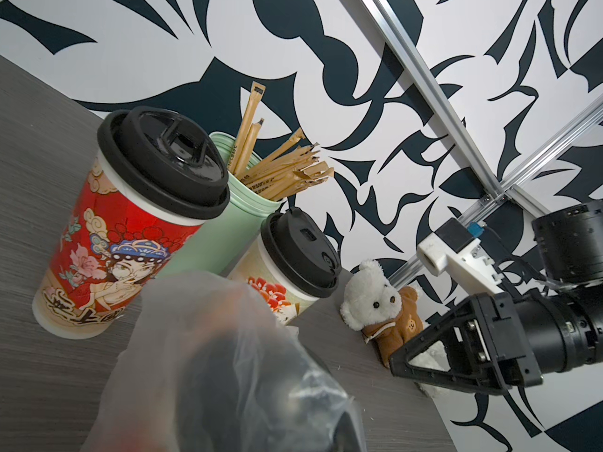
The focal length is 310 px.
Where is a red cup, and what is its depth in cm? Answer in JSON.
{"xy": [154, 188], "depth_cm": 18.5}
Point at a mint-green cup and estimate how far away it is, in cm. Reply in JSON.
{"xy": [226, 233], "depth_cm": 34.4}
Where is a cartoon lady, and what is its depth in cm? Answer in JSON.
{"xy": [139, 258], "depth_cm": 22.0}
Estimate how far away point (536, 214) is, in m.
0.757
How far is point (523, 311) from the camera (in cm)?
25.4
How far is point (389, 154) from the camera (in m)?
0.708
